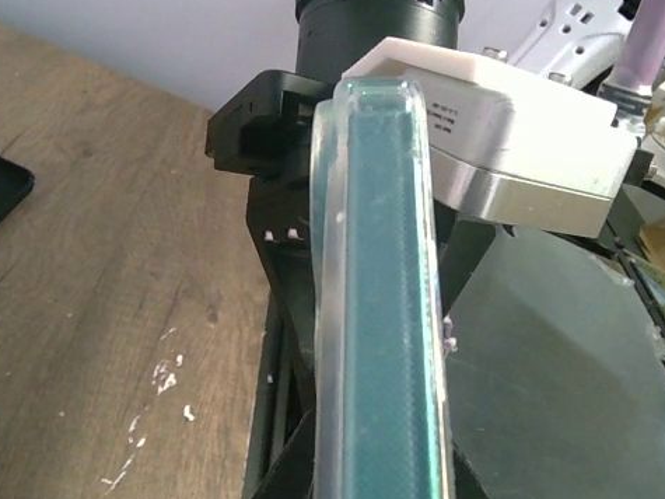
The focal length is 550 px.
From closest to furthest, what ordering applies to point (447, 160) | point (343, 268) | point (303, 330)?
point (343, 268)
point (447, 160)
point (303, 330)

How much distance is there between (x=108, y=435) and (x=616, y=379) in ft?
1.856

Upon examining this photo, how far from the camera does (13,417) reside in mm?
341

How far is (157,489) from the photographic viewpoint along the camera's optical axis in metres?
0.346

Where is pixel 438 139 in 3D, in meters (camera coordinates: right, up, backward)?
(0.021, 0.022, -0.109)

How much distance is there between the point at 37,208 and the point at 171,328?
15.3 cm

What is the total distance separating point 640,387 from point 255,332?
1.618 feet

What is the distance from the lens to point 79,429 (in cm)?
35.2

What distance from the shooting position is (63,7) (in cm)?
65.8

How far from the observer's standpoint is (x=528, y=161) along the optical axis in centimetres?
10.1

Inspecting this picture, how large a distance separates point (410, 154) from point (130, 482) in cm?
33.9

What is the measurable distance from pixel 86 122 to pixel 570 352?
1.950 ft

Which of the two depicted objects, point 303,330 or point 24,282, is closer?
point 303,330

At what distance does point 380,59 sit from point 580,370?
1.953 feet

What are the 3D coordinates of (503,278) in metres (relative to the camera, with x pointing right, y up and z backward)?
(0.220, -0.037, -0.693)

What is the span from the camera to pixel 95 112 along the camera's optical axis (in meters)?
0.581

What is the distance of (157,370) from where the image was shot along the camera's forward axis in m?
0.404

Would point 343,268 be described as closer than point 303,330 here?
Yes

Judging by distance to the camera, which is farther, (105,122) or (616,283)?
(616,283)

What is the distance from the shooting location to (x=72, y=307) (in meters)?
0.410

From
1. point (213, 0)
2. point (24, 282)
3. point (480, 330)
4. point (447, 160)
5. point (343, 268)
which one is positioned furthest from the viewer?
point (213, 0)

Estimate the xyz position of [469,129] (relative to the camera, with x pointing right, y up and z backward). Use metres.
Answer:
(0.026, 0.022, -0.101)

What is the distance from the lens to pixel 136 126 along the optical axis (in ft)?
1.947
